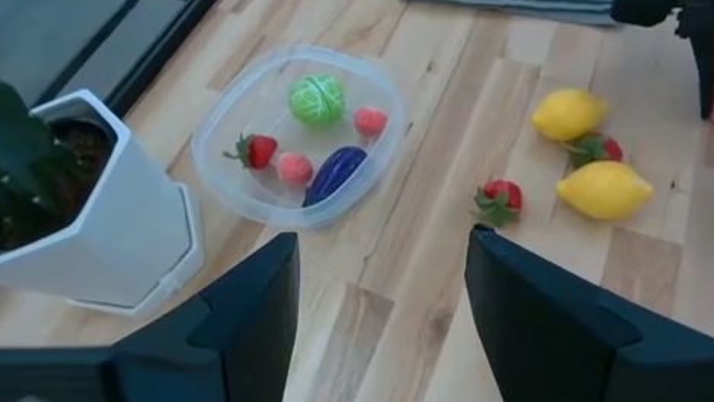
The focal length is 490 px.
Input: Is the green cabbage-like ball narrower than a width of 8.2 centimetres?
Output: yes
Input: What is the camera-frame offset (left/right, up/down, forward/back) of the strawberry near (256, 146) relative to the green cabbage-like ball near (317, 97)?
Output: left by 5.4 centimetres; down by 4.3 centimetres; forward by 0.2 centimetres
